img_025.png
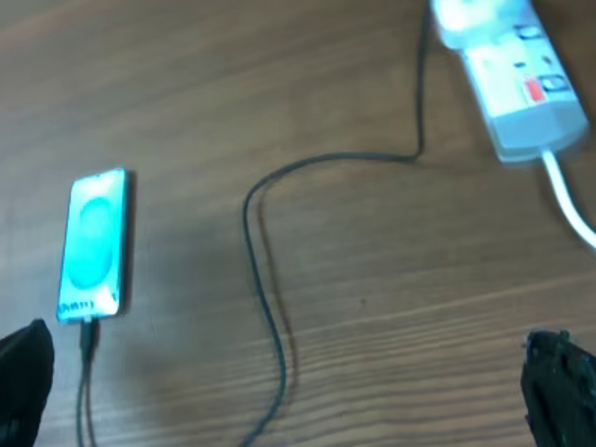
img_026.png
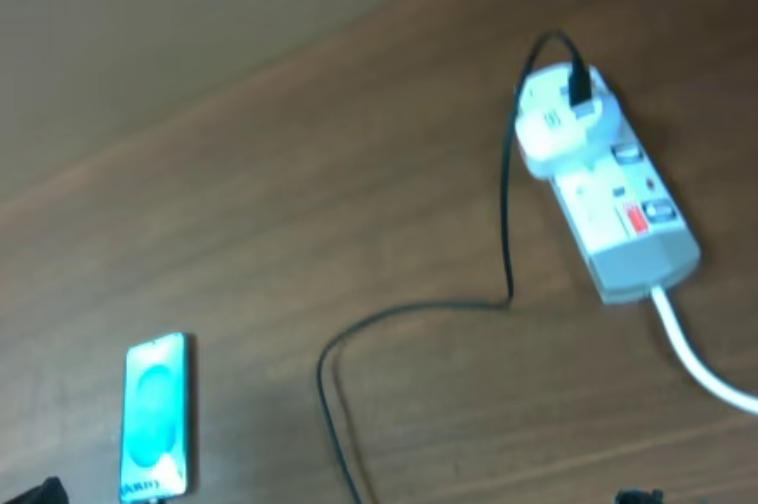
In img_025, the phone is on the left.
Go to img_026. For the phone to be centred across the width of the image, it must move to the right.
